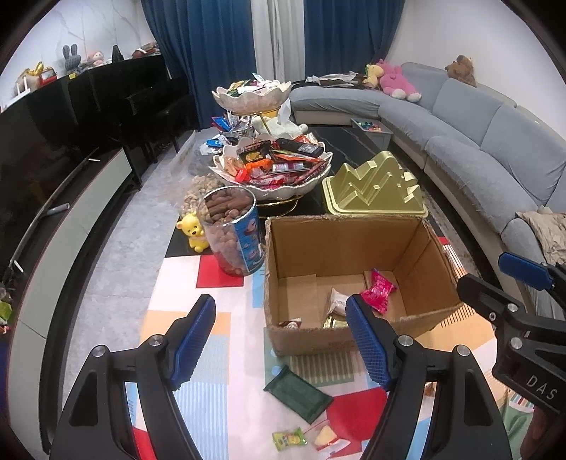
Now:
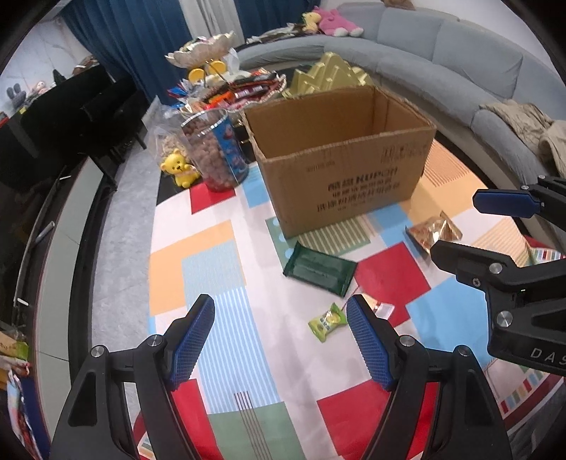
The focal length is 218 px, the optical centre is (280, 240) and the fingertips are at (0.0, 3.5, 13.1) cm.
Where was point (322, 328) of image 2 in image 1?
[282, 443]
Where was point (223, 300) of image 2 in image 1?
[204, 389]
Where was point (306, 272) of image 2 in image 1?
[284, 395]
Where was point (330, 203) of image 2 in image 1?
[327, 348]
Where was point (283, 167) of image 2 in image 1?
[287, 334]
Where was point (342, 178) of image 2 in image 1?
[345, 340]
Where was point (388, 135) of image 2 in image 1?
[407, 319]
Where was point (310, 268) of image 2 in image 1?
[289, 392]
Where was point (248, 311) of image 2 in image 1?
[224, 407]
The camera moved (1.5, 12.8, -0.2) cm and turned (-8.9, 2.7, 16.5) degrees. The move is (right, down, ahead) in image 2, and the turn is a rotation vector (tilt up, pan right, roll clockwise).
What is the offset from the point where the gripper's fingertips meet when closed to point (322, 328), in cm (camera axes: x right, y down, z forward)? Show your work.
Match in image 1: (282, 443)
Lens distortion: too large to triangulate
Estimated depth: about 24.6 cm
Right of the camera: about 5.1 cm
Down from the camera: about 10.6 cm
Offset = (right, down, depth) - fingertips = (5.1, 10.6, 24.6) - (0.0, 3.5, 13.1) = (5.1, 7.1, 11.5) cm
Would closing now pinch that exact spot? no
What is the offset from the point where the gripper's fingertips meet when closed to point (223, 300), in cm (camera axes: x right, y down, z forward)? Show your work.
Match in image 1: (204, 389)
Lens distortion: too large to triangulate
Estimated depth: about 29.9 cm
Right of the camera: about -8.2 cm
Down from the camera: about 8.7 cm
Offset = (right, down, depth) - fingertips = (-8.2, 8.7, 29.9) - (0.0, 3.5, 13.1) = (-8.2, 5.2, 16.8) cm
Would closing now pinch that exact spot? no
